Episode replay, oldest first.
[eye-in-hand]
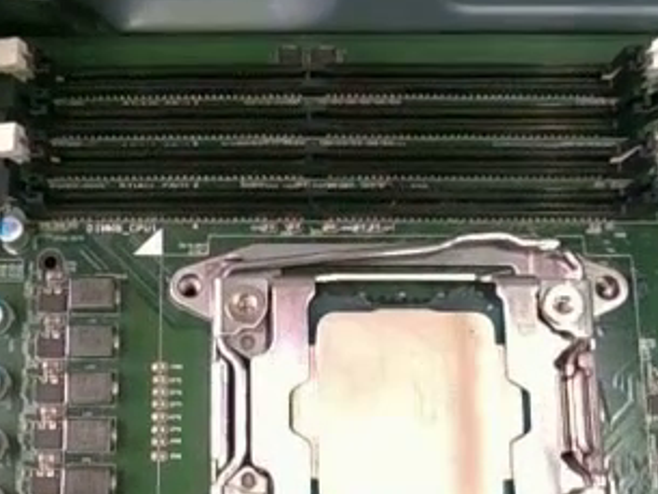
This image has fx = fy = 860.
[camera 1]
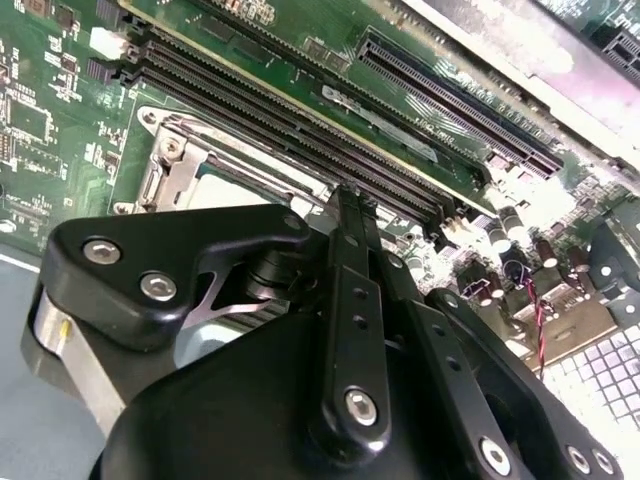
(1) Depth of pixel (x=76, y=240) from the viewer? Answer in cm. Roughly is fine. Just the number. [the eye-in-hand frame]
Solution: 19
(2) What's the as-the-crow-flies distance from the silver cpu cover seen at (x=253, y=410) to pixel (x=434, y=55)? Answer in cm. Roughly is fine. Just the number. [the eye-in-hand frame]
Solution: 10
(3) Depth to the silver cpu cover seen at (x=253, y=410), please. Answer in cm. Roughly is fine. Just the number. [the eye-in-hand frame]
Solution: 18
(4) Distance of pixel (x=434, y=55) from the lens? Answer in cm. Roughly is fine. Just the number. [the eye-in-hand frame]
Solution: 21
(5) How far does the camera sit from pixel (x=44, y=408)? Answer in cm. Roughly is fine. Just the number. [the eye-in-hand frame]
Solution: 18
